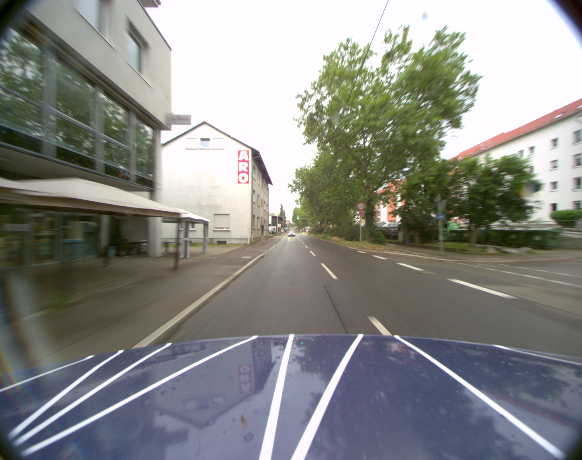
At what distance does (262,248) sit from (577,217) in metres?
30.1

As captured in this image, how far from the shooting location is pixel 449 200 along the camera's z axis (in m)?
14.6

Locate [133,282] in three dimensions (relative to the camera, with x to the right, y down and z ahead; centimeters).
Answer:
(-485, 151, 623)

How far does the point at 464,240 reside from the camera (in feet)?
65.0

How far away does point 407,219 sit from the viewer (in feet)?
71.3

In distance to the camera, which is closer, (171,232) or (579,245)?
(579,245)

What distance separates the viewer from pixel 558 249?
44.3 feet

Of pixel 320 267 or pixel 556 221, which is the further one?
pixel 556 221

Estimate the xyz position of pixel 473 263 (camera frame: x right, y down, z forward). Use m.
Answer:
(9.57, 1.65, 10.77)

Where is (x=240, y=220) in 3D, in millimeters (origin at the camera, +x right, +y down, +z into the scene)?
(-5562, -1234, 21933)

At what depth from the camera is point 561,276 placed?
7.74 meters

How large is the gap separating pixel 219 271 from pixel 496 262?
14195 millimetres

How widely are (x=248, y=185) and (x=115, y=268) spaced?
1552 cm

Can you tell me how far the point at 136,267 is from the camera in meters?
8.37

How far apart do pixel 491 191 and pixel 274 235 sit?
137 ft

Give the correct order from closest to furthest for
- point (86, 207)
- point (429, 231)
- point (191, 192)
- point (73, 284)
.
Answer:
point (86, 207) → point (73, 284) → point (429, 231) → point (191, 192)

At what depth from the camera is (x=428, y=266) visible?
29.5 feet

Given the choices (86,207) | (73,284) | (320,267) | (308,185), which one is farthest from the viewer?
(308,185)

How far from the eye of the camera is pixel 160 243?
10337 mm

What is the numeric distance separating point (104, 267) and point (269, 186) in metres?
31.5

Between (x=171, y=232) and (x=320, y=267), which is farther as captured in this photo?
(x=171, y=232)

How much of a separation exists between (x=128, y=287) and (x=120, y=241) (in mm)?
6525

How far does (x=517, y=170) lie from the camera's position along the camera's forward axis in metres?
11.3
